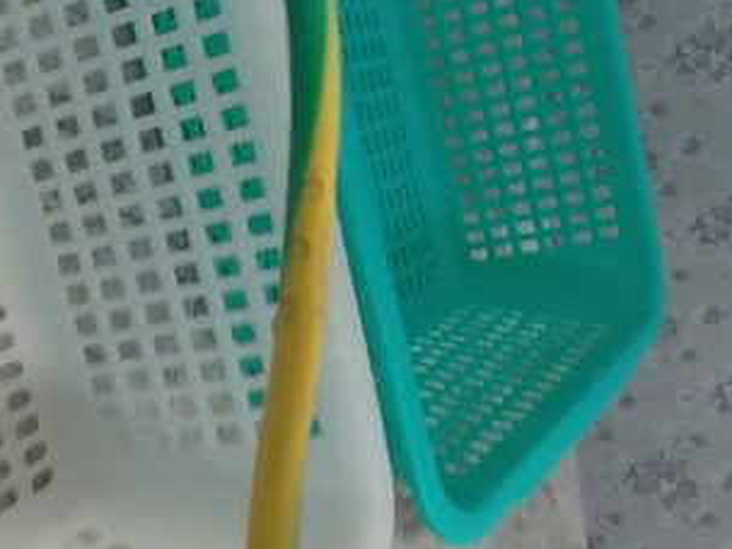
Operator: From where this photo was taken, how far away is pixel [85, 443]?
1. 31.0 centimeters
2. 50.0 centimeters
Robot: 1
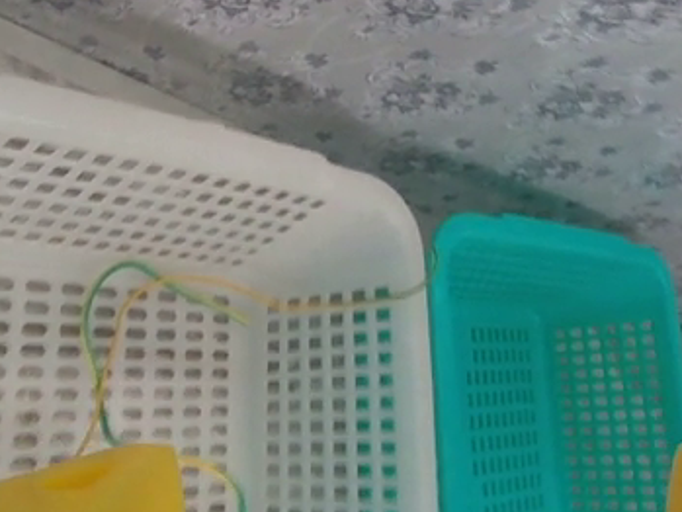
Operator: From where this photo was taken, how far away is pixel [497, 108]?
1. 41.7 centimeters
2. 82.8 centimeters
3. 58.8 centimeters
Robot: 1
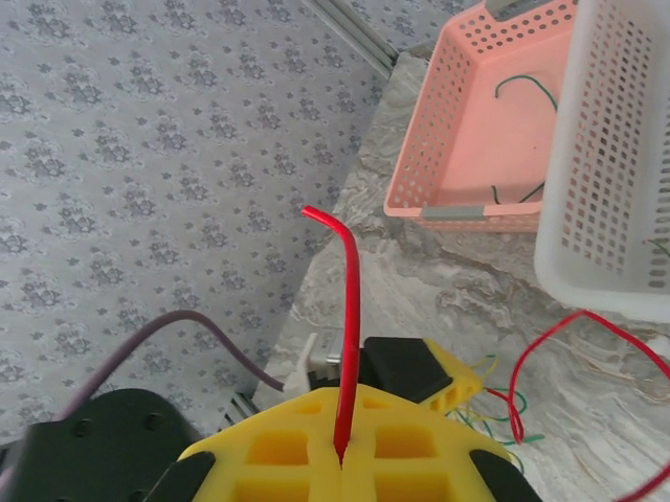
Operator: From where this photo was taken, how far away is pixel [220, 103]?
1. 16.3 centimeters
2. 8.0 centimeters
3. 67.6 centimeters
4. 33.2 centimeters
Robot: 3
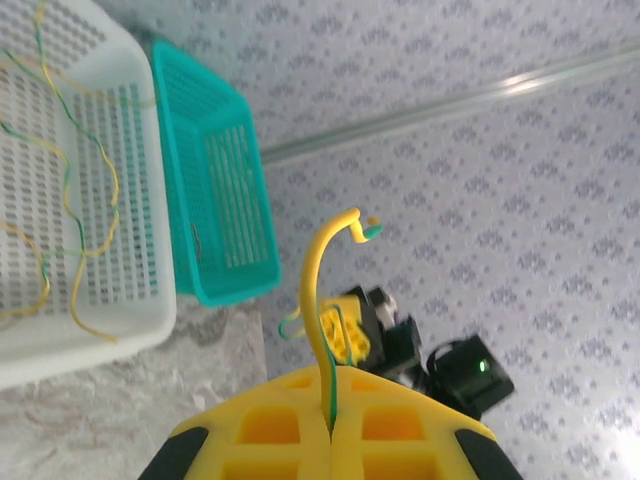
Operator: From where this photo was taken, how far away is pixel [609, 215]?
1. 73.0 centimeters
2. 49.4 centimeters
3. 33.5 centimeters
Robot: 1
